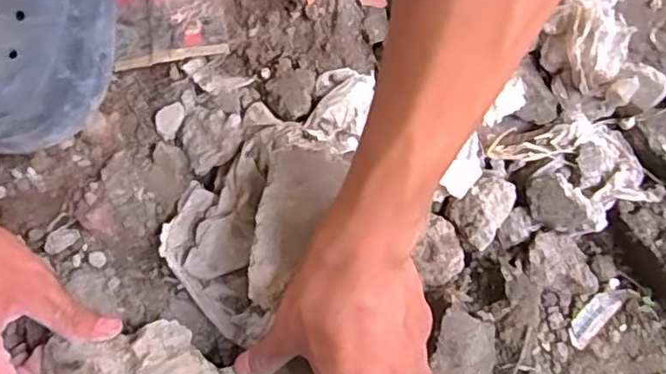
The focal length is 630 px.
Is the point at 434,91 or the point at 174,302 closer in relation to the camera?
the point at 434,91

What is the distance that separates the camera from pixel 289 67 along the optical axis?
1.524 ft

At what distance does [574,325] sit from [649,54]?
8.25 inches

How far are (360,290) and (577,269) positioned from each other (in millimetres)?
189

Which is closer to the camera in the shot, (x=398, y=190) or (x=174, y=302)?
(x=398, y=190)

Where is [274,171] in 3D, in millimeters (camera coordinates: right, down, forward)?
(-35, -10, 396)

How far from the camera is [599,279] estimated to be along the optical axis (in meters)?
0.44

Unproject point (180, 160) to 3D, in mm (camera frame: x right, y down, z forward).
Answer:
(-105, -19, 455)

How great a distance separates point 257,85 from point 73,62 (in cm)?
12.0

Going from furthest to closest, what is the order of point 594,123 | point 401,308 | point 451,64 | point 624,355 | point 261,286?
point 594,123, point 624,355, point 261,286, point 401,308, point 451,64

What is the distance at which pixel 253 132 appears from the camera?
17.46 inches

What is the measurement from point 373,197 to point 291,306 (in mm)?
91

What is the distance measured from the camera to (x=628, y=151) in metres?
0.47

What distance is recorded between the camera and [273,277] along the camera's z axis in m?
0.38

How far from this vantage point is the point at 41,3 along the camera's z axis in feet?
1.36

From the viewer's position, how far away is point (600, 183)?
45.3 cm

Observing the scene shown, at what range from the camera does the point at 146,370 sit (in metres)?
0.39

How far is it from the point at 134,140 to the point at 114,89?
0.04 metres

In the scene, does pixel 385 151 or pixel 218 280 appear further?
pixel 218 280

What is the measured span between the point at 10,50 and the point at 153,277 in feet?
0.57

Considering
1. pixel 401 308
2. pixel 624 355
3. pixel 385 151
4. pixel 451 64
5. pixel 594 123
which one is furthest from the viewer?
pixel 594 123

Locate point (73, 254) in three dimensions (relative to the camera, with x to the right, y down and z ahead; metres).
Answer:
(-0.180, 0.046, 0.466)

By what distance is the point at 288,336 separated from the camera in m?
0.36
